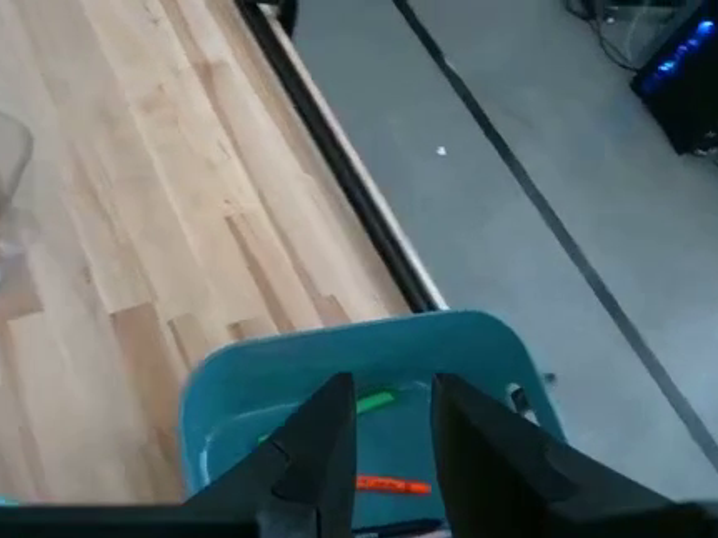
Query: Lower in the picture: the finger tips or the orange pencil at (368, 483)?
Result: the orange pencil at (368, 483)
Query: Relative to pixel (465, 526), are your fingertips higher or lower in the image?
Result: higher
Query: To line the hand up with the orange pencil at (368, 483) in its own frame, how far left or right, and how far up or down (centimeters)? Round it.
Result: right 1 cm / down 26 cm
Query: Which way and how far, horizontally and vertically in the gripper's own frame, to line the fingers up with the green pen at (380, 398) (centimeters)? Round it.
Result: right 2 cm / down 21 cm
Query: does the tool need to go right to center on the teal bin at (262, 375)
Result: no
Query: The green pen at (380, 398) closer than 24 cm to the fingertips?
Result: no
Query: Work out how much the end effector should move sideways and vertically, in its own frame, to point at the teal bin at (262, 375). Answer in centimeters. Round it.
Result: left 8 cm / down 14 cm
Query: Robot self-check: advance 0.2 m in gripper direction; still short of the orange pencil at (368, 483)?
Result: yes
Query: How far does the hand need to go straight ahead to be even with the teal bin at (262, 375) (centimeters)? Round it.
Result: about 27 cm
